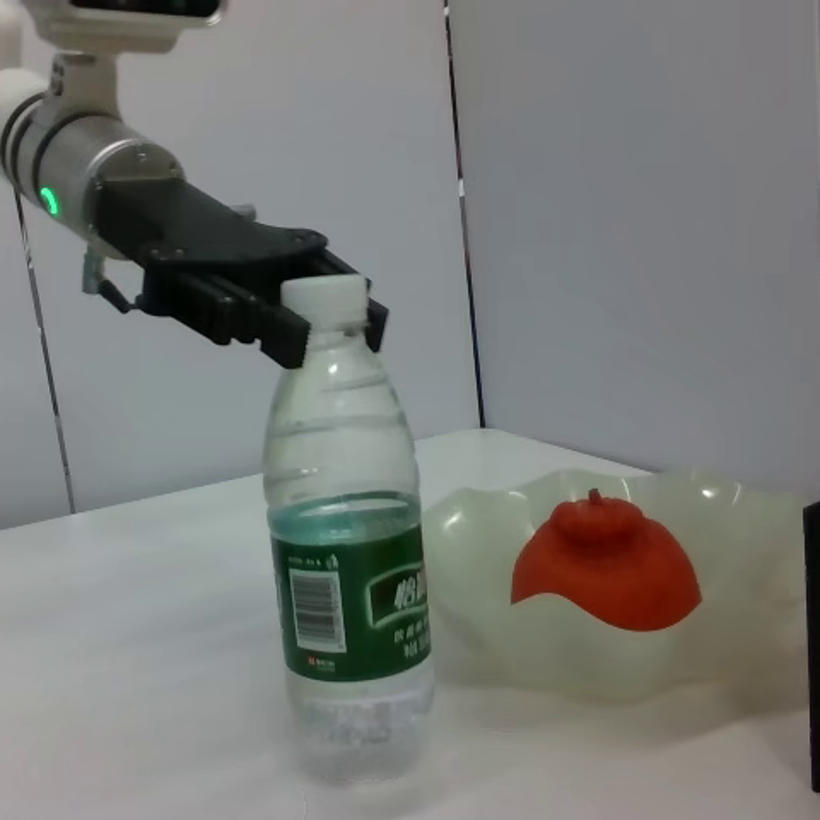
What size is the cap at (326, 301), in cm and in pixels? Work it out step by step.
True size ≈ 3.2 cm
Edge pixels: (284, 305), (368, 299)
Size in the image = √((368 - 284)² + (305 - 299)²) = 84 px
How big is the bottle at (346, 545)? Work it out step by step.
True size ≈ 20.9 cm
Edge pixels: (326, 278), (364, 777)
Size in the image = √((364 - 326)² + (777 - 278)²) = 500 px
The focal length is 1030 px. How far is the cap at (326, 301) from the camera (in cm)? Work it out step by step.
Distance = focal length × true size / size in the image = 1030 × 3.2 / 84 = 39.2 cm
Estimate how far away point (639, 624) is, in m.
0.48
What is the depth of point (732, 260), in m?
0.70
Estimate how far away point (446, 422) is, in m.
1.02
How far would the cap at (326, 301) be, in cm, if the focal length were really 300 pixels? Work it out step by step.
Distance = focal length × true size / size in the image = 300 × 3.2 / 84 = 11.4 cm
